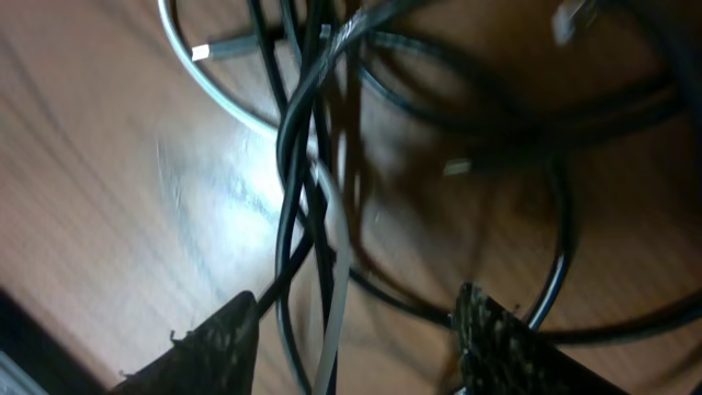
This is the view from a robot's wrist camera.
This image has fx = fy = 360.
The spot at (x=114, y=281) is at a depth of 18.6 centimetres.
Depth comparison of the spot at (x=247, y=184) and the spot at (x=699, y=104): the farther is the spot at (x=247, y=184).
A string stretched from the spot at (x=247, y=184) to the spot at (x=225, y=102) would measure 3.3 centimetres.
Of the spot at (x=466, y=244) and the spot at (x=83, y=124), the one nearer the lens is the spot at (x=466, y=244).
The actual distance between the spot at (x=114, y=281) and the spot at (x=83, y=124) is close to 8.3 centimetres.
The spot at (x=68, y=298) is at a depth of 20.1 centimetres.
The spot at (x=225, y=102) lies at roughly 13.4 centimetres from the camera.
